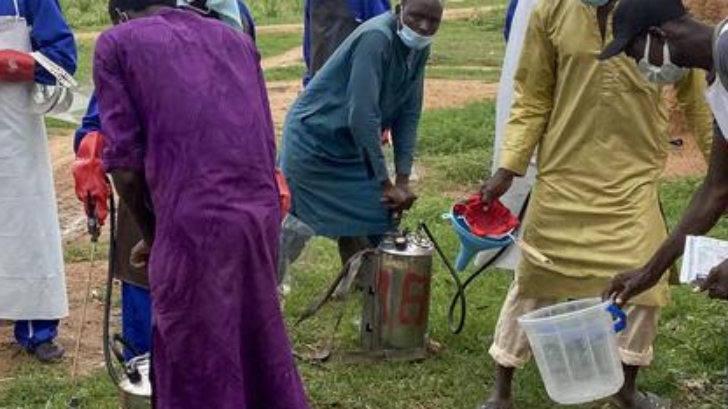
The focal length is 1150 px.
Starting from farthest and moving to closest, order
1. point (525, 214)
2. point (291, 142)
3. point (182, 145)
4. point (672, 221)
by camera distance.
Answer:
1. point (672, 221)
2. point (291, 142)
3. point (525, 214)
4. point (182, 145)

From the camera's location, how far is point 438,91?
1481 centimetres

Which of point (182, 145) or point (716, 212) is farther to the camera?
point (716, 212)

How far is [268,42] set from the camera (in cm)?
2105

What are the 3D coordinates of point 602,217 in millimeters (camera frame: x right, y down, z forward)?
(874, 42, 4428)

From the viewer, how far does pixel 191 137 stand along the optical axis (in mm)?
3080

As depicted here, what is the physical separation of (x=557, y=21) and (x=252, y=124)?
5.48 ft

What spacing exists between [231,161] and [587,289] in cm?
182

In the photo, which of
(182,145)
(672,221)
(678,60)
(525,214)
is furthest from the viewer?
(672,221)

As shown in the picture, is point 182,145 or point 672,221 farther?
point 672,221

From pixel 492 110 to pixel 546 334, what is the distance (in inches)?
329

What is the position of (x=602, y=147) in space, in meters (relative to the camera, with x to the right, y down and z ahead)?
(0.88, -0.22, 4.42)

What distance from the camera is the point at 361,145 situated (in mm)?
5141

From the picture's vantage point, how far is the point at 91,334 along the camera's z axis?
5.78 metres

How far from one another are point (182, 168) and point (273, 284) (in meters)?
0.43

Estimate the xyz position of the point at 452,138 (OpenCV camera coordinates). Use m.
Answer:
(0.80, -0.61, 10.80)

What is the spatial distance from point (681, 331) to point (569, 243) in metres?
1.49

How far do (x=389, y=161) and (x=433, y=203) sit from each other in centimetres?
128

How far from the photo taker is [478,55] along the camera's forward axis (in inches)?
769

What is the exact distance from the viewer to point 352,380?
5072 mm

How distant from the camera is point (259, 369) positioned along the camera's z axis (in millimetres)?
3297

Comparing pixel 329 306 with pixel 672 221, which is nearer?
pixel 329 306

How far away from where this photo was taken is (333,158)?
5.35 m
